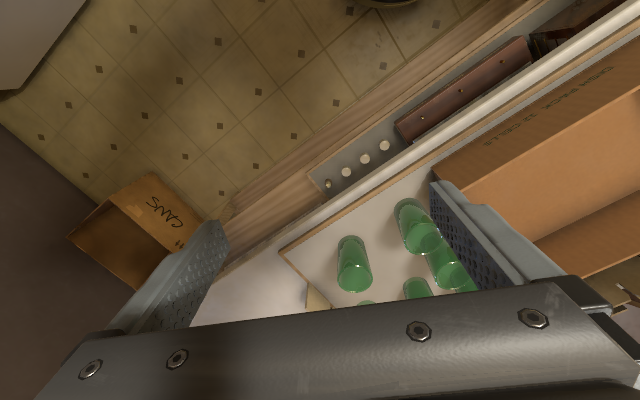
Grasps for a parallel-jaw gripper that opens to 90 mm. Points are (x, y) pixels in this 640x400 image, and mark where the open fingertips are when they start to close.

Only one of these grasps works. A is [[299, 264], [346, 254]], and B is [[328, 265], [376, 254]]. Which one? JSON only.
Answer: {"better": "B", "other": "finger_hits_object"}

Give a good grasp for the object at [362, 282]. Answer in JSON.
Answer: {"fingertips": [[330, 267], [377, 263]]}

